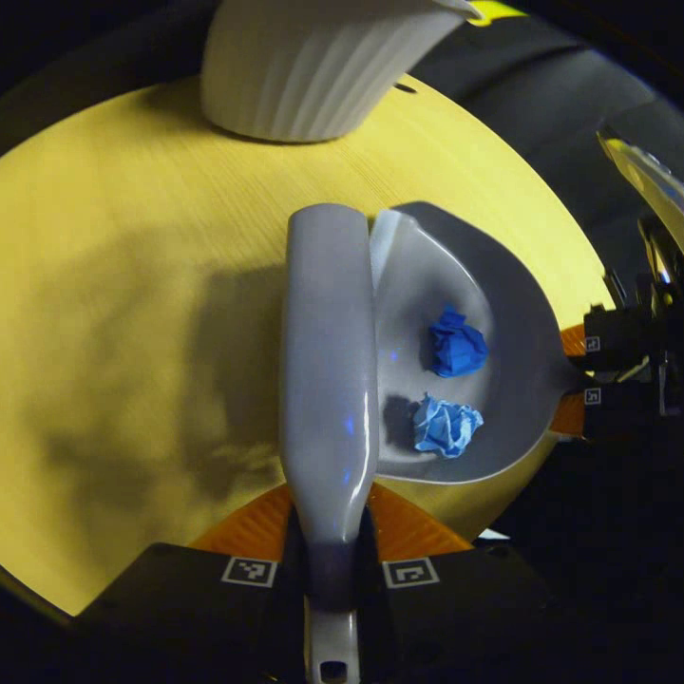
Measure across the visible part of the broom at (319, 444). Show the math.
True size ≈ 3.1 cm
Edges: (281, 444), (375, 444)
Size in pixels = 375 - 281 = 94 px
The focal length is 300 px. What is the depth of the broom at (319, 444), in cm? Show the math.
Depth = focal length × true size / size in pixels = 300 × 3.1 / 94 = 9.9 cm
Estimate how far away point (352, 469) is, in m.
0.092
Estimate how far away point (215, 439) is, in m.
0.177
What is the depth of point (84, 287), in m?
0.158
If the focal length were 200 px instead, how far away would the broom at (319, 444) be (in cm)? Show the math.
Depth = focal length × true size / size in pixels = 200 × 3.1 / 94 = 6.6 cm
